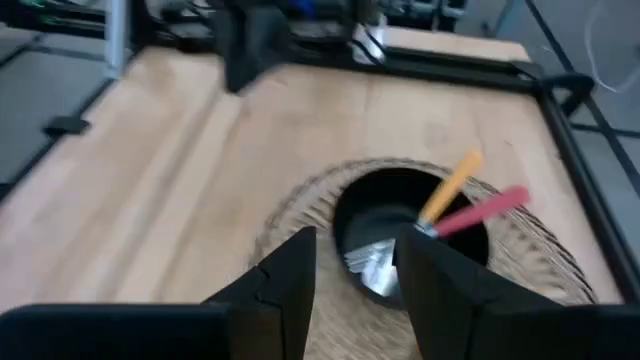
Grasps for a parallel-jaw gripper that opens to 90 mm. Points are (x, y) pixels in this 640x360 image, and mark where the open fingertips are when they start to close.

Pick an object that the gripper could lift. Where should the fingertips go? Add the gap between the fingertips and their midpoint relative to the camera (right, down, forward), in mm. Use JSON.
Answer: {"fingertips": [[440, 176], [480, 234]], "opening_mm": 80, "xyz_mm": [151, 24, 353]}

